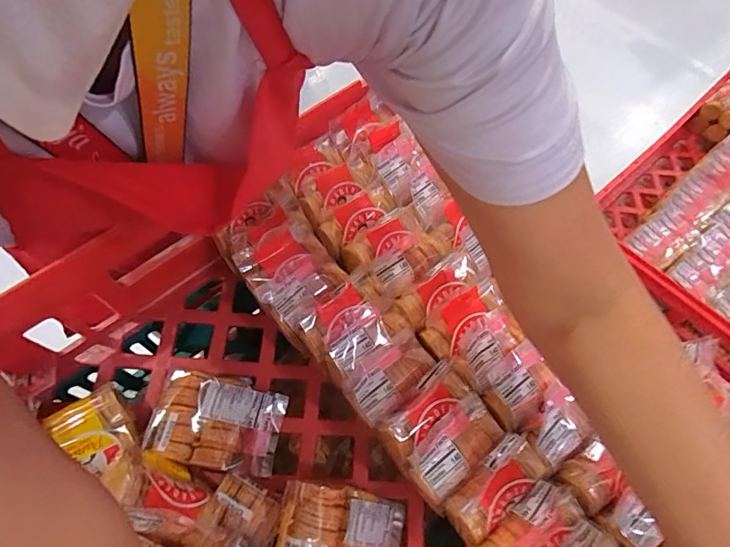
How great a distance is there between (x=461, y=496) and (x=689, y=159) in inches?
42.95

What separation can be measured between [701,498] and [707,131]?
112.4cm

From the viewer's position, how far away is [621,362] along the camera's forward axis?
26.4cm

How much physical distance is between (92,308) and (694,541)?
53.1 centimetres

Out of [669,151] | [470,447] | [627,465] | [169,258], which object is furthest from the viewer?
[669,151]

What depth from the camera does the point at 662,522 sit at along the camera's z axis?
26.3cm

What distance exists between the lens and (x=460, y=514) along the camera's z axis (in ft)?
1.260

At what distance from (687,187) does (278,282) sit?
89.9 cm

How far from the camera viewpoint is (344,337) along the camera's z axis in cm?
41.6

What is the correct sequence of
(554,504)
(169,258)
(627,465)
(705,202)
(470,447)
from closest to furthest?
(627,465), (554,504), (470,447), (169,258), (705,202)

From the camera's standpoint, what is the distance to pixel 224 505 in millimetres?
400

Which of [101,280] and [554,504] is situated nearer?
[554,504]

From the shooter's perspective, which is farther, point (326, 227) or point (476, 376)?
point (326, 227)

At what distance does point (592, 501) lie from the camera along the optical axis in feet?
1.229

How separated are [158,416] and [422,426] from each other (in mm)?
256

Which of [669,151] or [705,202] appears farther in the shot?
[669,151]

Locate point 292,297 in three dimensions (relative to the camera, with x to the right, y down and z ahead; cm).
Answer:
(-7.1, 2.3, 44.1)

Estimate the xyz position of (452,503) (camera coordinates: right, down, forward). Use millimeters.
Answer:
(76, 199, 388)

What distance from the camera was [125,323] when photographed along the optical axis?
0.514m

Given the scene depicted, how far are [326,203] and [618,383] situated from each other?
1.088 feet

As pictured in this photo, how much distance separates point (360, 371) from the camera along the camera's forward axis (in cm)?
40.4

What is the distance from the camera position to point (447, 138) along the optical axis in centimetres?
23.6

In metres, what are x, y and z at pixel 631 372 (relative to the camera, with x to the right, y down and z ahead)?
(0.155, 0.058, 0.260)
